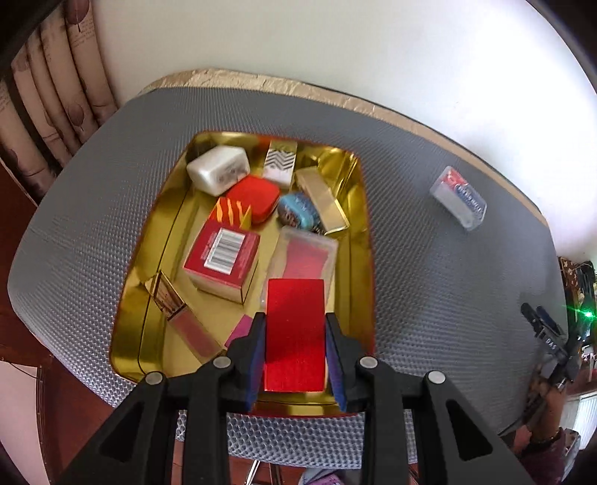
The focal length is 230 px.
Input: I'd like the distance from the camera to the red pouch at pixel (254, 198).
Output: 21.5 centimetres.
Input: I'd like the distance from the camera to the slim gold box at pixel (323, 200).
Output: 22.2 centimetres.
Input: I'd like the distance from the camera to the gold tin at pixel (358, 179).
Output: 21.1 centimetres.
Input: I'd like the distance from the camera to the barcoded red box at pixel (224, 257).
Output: 15.8 centimetres.
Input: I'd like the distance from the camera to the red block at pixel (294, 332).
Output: 10.8 centimetres.
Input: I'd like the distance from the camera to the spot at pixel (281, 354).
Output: 10.3 centimetres.
